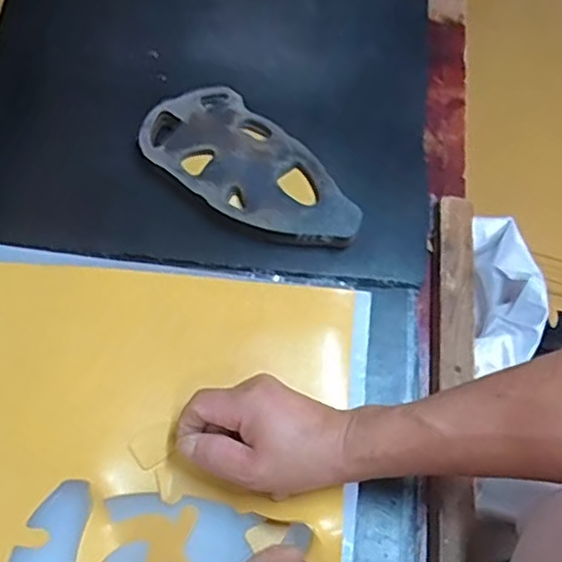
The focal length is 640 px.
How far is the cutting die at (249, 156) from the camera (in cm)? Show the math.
Edges: (159, 103), (346, 245)
Physical size ≈ 22.8 cm
Size in the image = √((346 − 159)² + (245 − 103)²) = 235 px
Depth = focal length × physical size ÷ size in the image = 640 × 22.8 ÷ 235 = 62.1 cm
